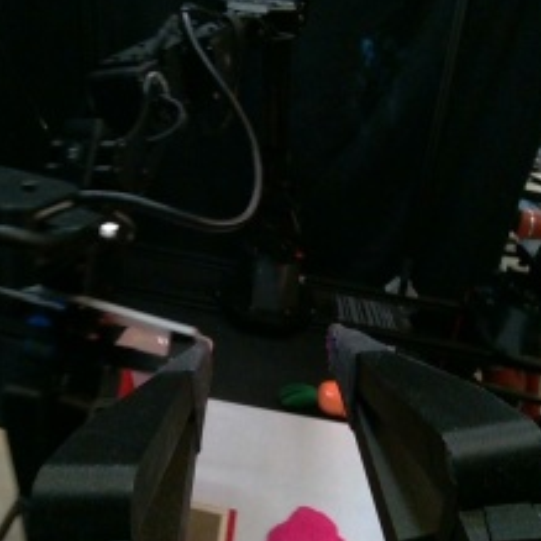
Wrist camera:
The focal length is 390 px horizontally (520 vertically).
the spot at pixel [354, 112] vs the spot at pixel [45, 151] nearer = spot at pixel [45, 151]
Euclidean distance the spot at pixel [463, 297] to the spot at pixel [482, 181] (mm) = 209
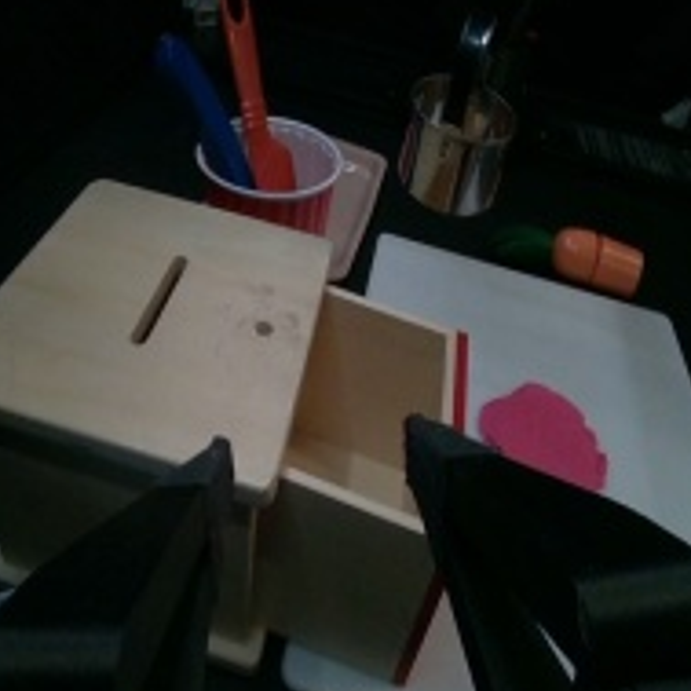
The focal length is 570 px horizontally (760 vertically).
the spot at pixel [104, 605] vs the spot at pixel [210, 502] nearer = spot at pixel [104, 605]
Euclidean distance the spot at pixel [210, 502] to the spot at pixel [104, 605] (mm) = 43
